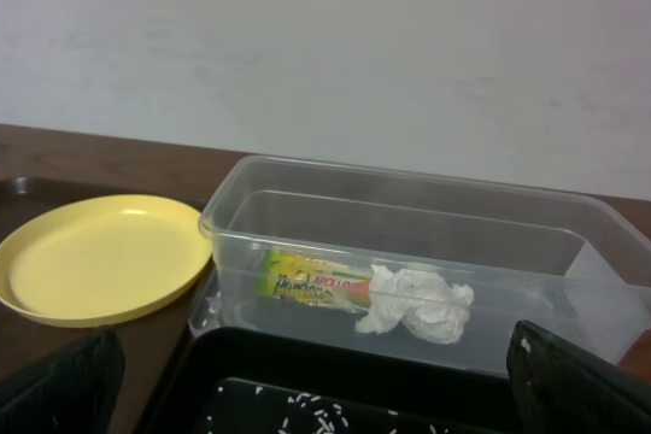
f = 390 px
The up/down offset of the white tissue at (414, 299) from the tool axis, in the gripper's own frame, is 3.5 in down.
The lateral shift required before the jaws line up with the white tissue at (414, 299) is 2.8 in right.
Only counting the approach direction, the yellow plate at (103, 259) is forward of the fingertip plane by 9.5 in.
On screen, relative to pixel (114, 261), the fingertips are lower.
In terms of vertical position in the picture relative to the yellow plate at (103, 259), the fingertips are further down.
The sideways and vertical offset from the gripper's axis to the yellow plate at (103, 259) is 7.6 in left and 4.6 in down.
